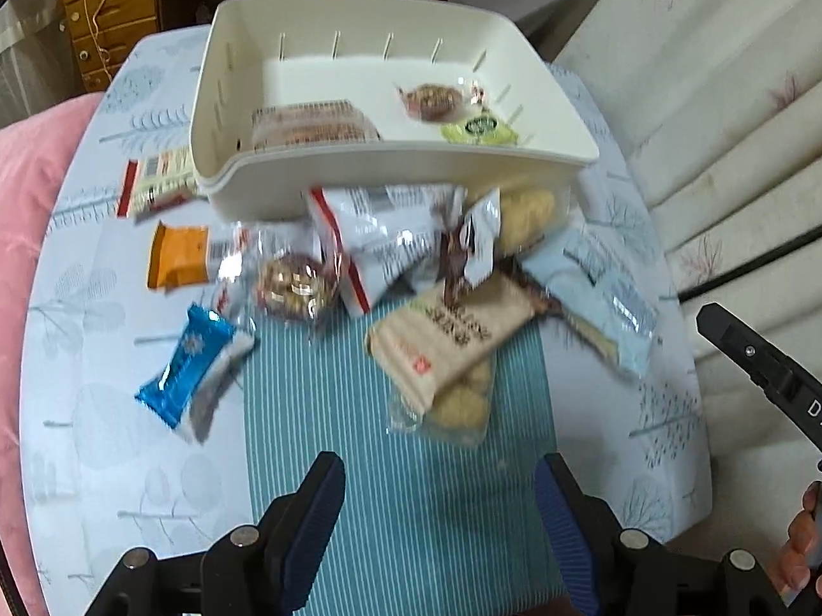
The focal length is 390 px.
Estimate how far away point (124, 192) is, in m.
0.220
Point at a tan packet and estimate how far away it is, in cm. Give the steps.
Location: (424, 345)
Opposite edges: (419, 295), (478, 362)
Size in the image = sqrt((478 - 419)^2 + (362 - 295)^2) = 89 px
True size ≈ 5.9 cm
Depth = focal length * true size / size in the image = 390 * 5.9 / 89 = 25.9 cm
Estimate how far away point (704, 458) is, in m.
0.370
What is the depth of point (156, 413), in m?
0.200
